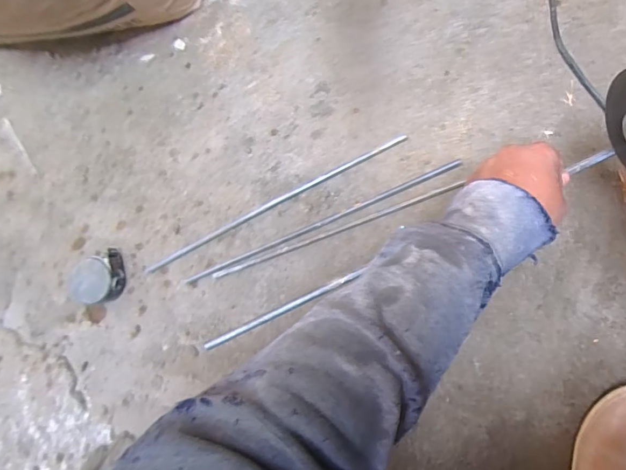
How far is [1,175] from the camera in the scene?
62.7 cm

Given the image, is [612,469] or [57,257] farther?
[57,257]

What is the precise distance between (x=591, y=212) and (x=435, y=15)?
0.308 m

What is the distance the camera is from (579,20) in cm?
44.8

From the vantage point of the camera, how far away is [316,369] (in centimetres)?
21.7

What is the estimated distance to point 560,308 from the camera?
455 mm

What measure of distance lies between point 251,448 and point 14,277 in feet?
1.931

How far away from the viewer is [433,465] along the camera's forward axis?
477mm

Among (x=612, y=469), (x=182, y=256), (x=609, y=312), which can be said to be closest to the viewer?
(x=612, y=469)

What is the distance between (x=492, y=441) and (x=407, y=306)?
340mm

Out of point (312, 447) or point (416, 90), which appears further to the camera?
point (416, 90)

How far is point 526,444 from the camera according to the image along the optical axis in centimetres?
44.7

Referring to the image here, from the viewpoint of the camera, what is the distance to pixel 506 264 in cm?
25.6

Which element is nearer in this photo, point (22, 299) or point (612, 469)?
point (612, 469)

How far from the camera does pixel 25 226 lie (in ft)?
2.068

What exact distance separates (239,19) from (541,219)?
47.9 cm

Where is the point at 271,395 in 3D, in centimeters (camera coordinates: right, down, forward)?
(-2.1, 8.3, 21.0)

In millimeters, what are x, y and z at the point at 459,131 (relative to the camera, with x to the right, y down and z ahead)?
(184, -129, 481)

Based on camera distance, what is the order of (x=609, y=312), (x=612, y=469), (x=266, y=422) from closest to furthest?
1. (x=266, y=422)
2. (x=612, y=469)
3. (x=609, y=312)

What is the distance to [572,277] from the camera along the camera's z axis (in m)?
0.452

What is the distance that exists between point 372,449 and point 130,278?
480 millimetres

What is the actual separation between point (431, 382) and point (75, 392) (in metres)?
0.555

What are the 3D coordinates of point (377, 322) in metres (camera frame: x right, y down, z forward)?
(0.038, 0.050, 0.227)
